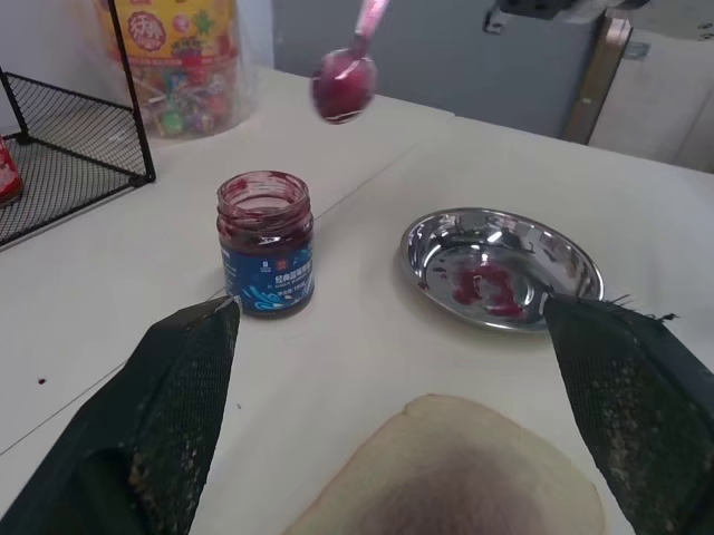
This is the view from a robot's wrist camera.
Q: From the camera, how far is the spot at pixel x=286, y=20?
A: 800 millimetres.
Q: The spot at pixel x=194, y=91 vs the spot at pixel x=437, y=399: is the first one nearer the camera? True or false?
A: false
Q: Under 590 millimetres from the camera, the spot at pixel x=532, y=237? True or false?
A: true
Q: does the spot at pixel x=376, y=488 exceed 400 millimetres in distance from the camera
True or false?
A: false
